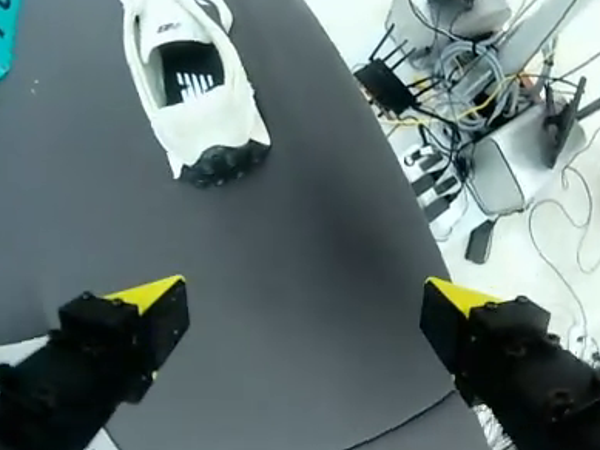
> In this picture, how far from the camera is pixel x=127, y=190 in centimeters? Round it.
roughly 28 cm
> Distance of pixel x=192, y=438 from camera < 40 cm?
yep
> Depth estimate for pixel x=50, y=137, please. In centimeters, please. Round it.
roughly 28 cm
